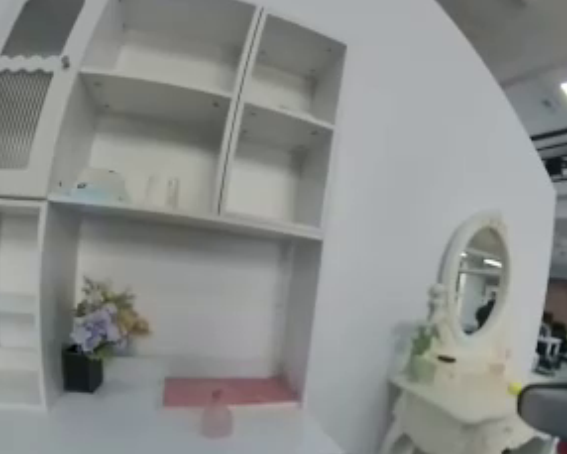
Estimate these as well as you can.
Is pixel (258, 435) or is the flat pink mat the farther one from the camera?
flat pink mat
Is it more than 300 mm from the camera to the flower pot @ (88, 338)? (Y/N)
Y
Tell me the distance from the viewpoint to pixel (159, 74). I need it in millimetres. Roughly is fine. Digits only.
936
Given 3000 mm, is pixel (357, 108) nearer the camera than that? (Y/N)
Y
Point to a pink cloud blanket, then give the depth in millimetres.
Not in the image
